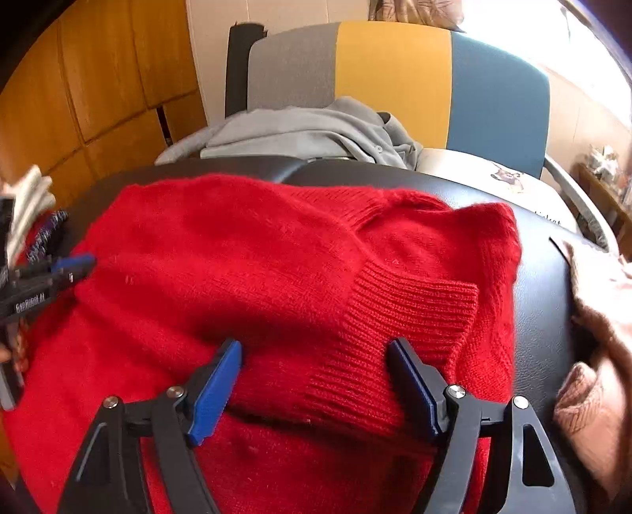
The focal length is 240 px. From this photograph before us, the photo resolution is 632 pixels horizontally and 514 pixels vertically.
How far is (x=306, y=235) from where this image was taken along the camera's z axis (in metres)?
0.136

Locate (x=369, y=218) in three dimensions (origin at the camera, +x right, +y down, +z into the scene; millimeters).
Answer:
(38, -42, 166)

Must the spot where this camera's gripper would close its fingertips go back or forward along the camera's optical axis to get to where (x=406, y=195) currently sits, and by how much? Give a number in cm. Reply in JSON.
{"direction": "forward", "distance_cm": 4.8}

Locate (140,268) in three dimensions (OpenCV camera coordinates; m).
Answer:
(-0.112, -0.006, 0.128)

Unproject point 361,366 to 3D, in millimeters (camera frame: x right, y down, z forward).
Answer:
(19, 37, 96)

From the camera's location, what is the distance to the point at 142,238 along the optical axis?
166mm

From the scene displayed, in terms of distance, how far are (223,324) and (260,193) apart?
0.307 feet

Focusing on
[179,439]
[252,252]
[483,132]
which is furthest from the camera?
[483,132]

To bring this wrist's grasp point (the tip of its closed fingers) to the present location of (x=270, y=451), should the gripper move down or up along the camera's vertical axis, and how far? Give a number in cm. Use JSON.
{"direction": "down", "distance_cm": 3.9}

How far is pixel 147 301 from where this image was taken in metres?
0.119

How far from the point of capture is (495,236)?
0.125 m

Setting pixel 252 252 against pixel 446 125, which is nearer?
pixel 252 252

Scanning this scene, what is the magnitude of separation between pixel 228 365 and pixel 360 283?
7.3cm

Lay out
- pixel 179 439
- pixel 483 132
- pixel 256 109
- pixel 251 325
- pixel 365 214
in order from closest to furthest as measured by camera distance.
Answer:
pixel 179 439 < pixel 251 325 < pixel 365 214 < pixel 483 132 < pixel 256 109

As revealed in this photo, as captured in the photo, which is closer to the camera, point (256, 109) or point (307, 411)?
point (307, 411)

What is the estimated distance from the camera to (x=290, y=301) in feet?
0.360

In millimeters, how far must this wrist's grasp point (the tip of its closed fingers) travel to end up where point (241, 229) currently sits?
83

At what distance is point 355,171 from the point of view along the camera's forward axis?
0.293m

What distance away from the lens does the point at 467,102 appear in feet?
1.618

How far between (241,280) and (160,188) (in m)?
0.190

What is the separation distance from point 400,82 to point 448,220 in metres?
0.700

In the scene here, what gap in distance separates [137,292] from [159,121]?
1.252m

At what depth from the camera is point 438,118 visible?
566mm

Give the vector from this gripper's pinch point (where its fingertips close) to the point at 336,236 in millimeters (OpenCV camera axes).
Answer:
(11, -59, 5)

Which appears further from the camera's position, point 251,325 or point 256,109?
point 256,109

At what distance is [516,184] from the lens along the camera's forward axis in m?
0.408

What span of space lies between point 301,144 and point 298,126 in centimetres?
8.1
